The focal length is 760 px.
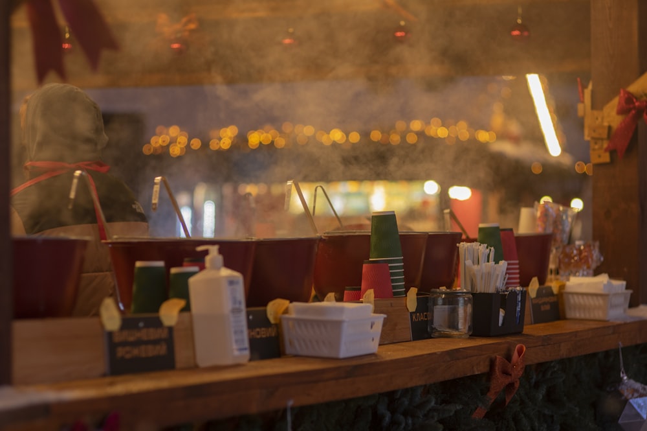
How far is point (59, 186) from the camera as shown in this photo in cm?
227

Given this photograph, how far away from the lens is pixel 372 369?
63.7 inches

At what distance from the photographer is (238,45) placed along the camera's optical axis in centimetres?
558

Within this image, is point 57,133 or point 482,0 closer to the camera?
point 57,133

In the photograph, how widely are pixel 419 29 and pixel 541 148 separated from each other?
2734 millimetres

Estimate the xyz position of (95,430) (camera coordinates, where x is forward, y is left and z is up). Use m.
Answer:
(1.17, 0.35, -0.33)

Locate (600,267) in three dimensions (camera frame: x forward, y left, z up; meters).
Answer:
(3.23, -1.18, -0.22)

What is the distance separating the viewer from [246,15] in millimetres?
5191

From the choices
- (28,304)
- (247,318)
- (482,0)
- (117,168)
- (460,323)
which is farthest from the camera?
(117,168)

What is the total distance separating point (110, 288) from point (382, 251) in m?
0.75

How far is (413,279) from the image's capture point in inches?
86.4

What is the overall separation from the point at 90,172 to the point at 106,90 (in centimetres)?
562

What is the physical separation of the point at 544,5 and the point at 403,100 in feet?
4.74

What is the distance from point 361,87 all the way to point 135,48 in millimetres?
1827

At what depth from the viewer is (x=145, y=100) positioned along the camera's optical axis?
24.2ft

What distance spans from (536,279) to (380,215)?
727 millimetres

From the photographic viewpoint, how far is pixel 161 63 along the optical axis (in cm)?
608

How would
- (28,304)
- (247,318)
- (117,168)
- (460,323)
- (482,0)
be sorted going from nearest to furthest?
(28,304), (247,318), (460,323), (482,0), (117,168)

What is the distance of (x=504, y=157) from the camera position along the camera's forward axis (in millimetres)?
7234

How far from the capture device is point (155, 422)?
1.23 meters

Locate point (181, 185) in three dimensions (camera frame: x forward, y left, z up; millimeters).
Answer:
(6961, 1301, 279)

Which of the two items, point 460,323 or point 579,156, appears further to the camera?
point 579,156

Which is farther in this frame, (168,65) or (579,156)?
(579,156)
